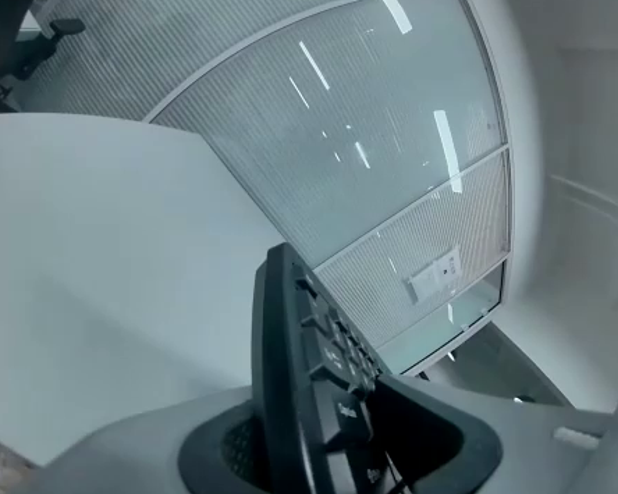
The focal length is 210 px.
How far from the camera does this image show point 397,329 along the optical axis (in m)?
1.70

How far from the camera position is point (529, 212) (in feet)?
4.49

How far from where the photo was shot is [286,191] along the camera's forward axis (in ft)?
3.43

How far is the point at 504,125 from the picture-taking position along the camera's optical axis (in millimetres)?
1019

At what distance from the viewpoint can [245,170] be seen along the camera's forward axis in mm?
967

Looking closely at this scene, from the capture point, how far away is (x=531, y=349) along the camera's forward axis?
1.51m

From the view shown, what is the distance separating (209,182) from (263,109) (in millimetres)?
492

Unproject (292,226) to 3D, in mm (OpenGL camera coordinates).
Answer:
(-85, 111, -1125)

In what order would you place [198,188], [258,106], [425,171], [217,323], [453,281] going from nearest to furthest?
1. [217,323]
2. [198,188]
3. [258,106]
4. [425,171]
5. [453,281]

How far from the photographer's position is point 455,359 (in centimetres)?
279.2

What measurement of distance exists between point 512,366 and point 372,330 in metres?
2.78

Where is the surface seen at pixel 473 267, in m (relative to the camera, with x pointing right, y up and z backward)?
(1.509, -0.154, -1.576)

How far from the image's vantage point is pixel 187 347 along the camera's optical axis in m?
0.20

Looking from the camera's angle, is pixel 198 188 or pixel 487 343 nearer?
pixel 198 188

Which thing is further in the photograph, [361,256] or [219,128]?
[361,256]

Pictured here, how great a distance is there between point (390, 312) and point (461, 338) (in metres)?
1.50

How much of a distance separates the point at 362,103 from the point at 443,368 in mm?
4068

